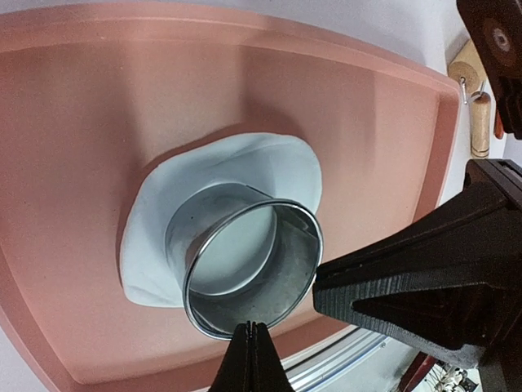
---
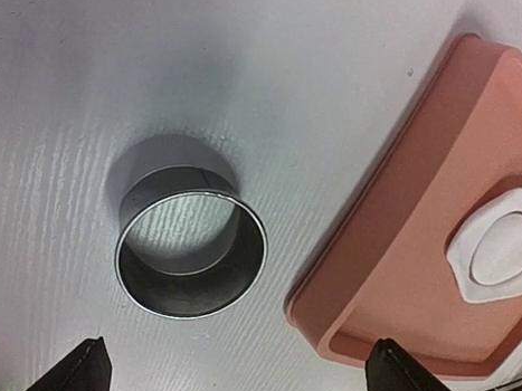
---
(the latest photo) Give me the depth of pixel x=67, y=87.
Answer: It's about 15.1 centimetres away.
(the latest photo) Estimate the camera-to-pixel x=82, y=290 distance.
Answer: Estimated at 19.6 centimetres.
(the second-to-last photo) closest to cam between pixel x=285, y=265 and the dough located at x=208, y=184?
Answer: The dough located at x=208, y=184 is nearer.
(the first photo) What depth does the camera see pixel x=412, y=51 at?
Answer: Approximately 19.7 centimetres.
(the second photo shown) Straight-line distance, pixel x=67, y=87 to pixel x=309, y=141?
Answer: 12.5 centimetres
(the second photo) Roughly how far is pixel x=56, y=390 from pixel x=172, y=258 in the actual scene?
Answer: It comes to 13.9 centimetres.
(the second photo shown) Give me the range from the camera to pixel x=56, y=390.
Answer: 6.6 centimetres, roughly.
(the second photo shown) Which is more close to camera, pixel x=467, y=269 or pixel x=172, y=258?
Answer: Pixel x=172, y=258 sits closer.
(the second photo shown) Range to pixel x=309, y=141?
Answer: Looks like 20.1 centimetres.
